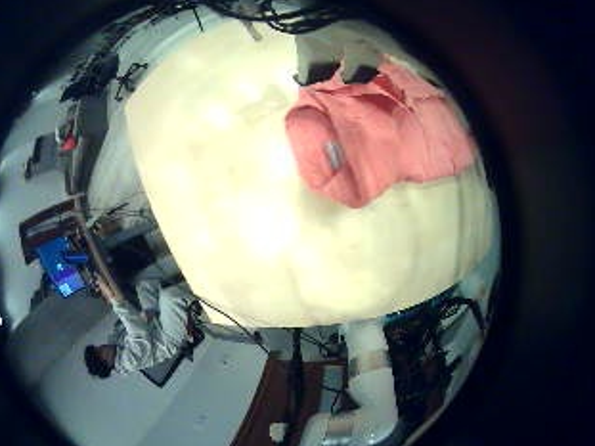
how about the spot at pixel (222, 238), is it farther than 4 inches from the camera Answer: Yep
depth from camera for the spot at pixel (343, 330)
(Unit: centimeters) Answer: 32.0 centimeters
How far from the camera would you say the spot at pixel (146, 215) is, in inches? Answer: 39.3 inches
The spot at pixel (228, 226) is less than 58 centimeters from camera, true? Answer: Yep
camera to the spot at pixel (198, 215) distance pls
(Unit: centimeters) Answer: 23.4 centimeters
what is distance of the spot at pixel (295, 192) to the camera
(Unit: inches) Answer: 8.8 inches
